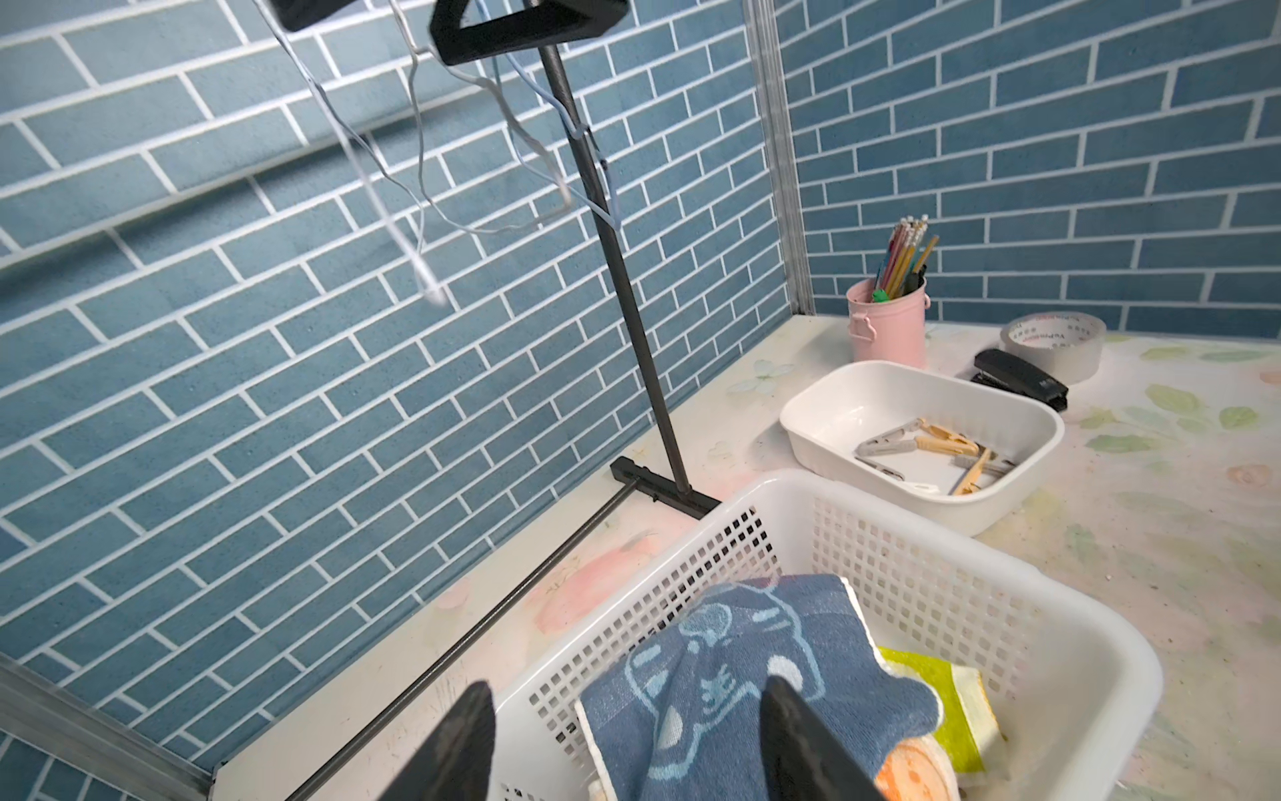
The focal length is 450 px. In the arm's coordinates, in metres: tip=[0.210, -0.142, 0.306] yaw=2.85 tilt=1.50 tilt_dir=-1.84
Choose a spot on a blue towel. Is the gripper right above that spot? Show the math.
Blue towel: at (728, 666)
Where the gripper would land: below the image
Offset right in the image ≈ 0.001 m
Offset up in the image ≈ 0.127 m
Image right, in the arm's axes = (cos(yaw), sin(yaw)) = (cos(2.85), sin(2.85)) = (-0.958, 0.287)
Image up, in the arm's axes = (-sin(yaw), cos(yaw)) = (-0.287, -0.958)
Move = offset right × image right + offset up × image up = 0.001 × (-0.958, 0.287) + 0.127 × (-0.287, -0.958) = (-0.037, -0.121) m
New position = tip + move = (0.210, -0.142) + (-0.037, -0.121) = (0.173, -0.263) m
Length of the move = √((-0.037)² + (-0.121)²) = 0.127 m
Lined up (within 0.02 m)? 0.127 ≥ 0.02, so no
